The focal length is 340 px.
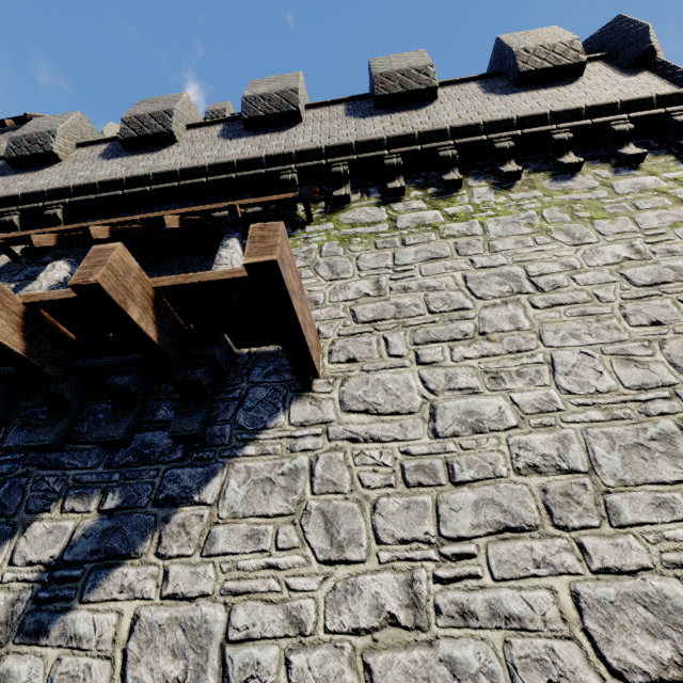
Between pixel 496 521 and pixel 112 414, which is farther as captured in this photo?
pixel 112 414

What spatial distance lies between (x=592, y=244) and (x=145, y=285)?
225 inches

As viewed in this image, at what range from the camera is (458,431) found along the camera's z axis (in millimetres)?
3459

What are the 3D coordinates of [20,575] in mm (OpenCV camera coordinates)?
(-3004, 2194, 3199)

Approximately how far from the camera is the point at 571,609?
2535 mm

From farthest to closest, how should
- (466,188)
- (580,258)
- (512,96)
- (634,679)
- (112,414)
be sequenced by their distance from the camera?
(512,96) > (466,188) > (580,258) > (112,414) > (634,679)

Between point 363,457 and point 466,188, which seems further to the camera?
point 466,188

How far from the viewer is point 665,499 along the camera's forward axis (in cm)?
287

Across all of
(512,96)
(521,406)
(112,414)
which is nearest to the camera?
(521,406)

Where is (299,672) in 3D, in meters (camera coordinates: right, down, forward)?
(-0.31, 2.45, 2.53)

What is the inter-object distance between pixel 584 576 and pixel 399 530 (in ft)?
4.66

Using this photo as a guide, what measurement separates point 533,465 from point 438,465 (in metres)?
0.86

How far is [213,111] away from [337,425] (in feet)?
80.6

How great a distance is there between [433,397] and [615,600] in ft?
6.71

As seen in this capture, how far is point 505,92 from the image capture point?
7223 millimetres

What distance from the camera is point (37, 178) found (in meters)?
7.88

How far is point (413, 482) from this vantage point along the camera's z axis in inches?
127

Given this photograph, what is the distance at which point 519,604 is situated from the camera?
2.59 meters

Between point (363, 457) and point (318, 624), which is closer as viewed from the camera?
point (318, 624)

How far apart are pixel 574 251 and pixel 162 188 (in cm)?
743

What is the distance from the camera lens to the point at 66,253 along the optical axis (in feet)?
21.7

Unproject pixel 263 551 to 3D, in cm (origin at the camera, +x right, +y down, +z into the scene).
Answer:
(-70, 187, 305)

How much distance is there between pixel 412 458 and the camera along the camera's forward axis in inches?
132
